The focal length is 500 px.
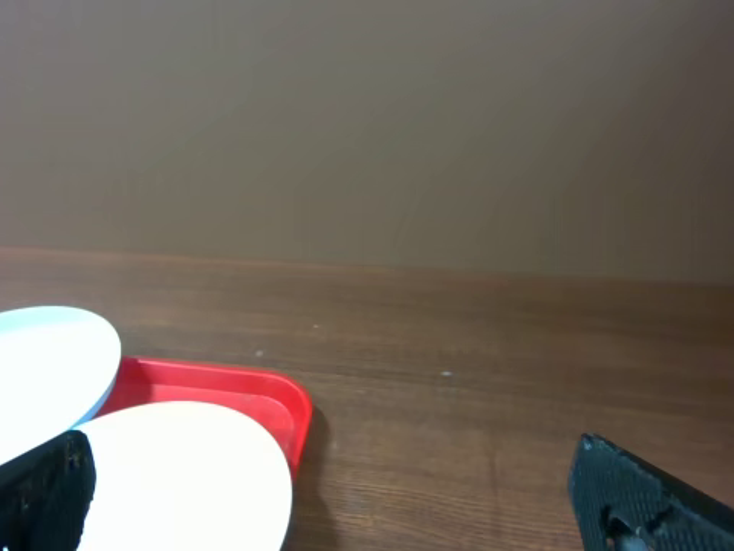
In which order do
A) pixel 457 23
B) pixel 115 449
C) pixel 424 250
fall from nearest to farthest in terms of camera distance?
pixel 115 449
pixel 457 23
pixel 424 250

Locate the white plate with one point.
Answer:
[191,475]

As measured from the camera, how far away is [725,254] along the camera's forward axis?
579mm

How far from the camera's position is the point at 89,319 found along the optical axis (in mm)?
416

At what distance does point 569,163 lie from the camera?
0.549 meters

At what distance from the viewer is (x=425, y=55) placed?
51.5cm

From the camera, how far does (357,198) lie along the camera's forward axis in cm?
59.0

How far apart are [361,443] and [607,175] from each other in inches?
15.74

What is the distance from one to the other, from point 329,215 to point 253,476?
1.189ft

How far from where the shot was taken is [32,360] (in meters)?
0.396

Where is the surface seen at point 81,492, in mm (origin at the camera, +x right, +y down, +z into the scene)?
(-53, 40, 87)

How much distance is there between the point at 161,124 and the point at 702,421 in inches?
23.74

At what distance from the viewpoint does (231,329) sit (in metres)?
0.484

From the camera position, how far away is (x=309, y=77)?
0.535 meters

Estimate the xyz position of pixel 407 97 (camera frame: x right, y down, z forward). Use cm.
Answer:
(4.3, -19.1, 53.5)

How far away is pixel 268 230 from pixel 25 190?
0.334 meters

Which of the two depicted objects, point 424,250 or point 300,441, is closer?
point 300,441

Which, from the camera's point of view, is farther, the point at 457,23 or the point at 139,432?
the point at 457,23
